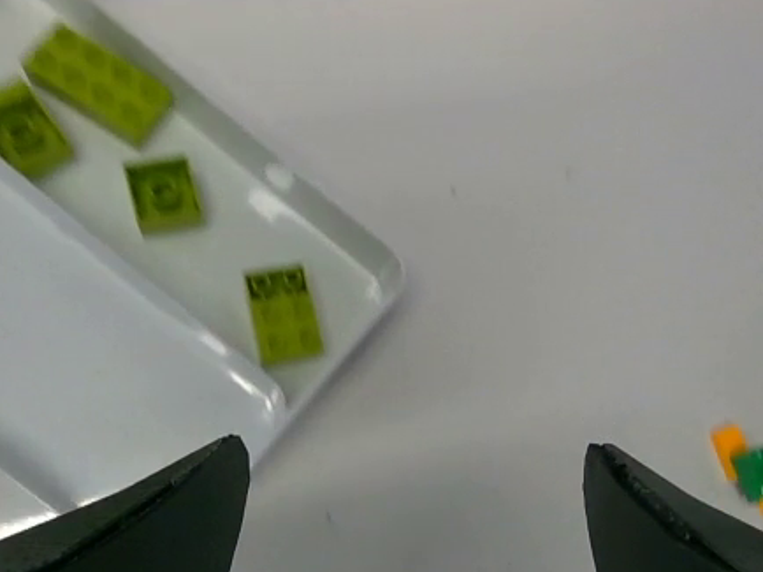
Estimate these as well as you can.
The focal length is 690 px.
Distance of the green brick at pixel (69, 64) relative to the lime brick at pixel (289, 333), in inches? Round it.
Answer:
~7 in
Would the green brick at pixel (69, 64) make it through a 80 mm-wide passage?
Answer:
Yes
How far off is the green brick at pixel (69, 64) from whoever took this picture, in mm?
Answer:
~346 mm
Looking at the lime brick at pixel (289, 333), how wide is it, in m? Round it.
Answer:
~0.03 m
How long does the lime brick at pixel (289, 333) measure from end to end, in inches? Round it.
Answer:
~2 in
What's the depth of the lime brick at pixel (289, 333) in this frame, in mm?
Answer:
~351 mm
